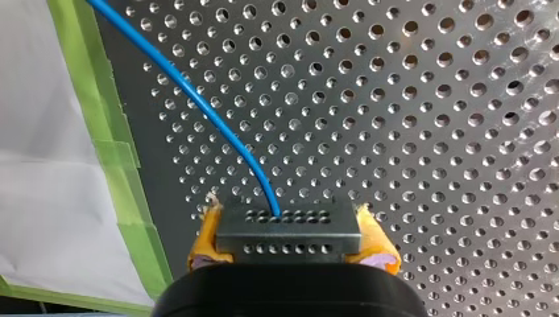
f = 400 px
Estimate the camera's range to the point at [277, 97].
Answer:
about 285 millimetres
Give me the range from the camera to the black connector at [288, 231].
Answer:
about 112 millimetres
Could you work out the distance between the point at [102, 190] and the black connector at [288, 231]?
Answer:
about 327 millimetres
Which is nearest the camera out of the point at [102, 190] and the point at [210, 131]?
Answer:
the point at [210, 131]
What's the distance from my viewpoint to the point at [255, 266]?
Answer:
about 84 millimetres
Which lies at the greater depth: the point at [143, 112] or the point at [164, 268]?
Answer:
the point at [164, 268]
So how far away from us is the point at [423, 235] in this picture?
Answer:
about 310 millimetres
